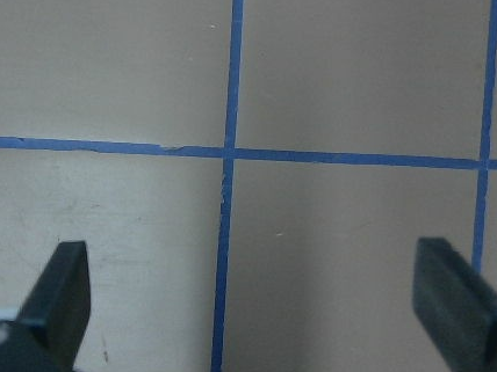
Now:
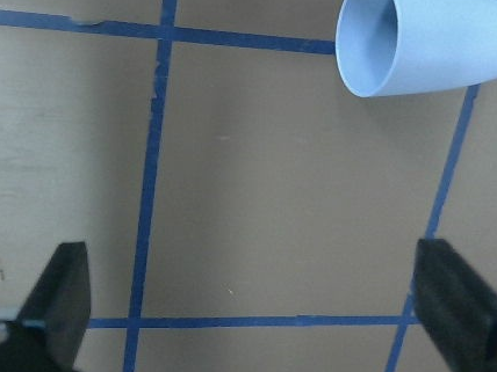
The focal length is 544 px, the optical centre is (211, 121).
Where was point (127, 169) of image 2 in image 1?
[203, 262]
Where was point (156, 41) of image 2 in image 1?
[222, 159]
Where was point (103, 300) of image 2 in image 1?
out of view
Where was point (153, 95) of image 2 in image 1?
[222, 201]
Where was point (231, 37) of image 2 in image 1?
[278, 154]
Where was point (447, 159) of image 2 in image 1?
[472, 249]
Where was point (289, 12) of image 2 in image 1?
[321, 133]
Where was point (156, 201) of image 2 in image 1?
[227, 289]
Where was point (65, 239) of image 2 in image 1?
[155, 324]
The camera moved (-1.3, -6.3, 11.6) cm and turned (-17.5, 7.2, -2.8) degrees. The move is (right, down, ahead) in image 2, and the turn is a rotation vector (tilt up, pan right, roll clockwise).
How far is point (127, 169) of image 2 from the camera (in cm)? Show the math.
Same point in image 1: (203, 262)
Lens distortion: small
Corrected for the turn = (203, 262) rotated by (17.5, -7.2, 2.8) degrees = (132, 91)
Shift in y = 91 - 169 = -78 px
Pixels from centre = 91 - 121 = -30 px
Depth = (focal length × move down - pixels from centre × move ahead) / shift = (544 × (-6.3) - (-30) × 11.6) / (-78) = (-3427.2 - (-348)) / (-78) = -3079.2 / (-78) = 39.5 cm
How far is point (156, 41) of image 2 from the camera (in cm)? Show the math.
Same point in image 1: (222, 159)
Lens distortion: small
Corrected for the turn = (222, 159) rotated by (17.5, -7.2, 2.8) degrees = (155, -11)
Shift in y = -11 - 41 = -52 px
Pixels from centre = -11 - 121 = -132 px
Depth = (focal length × move down - pixels from centre × move ahead) / shift = (544 × (-6.3) - (-132) × 11.6) / (-52) = (-3427.2 - (-1531.2)) / (-52) = -1896 / (-52) = 36.5 cm
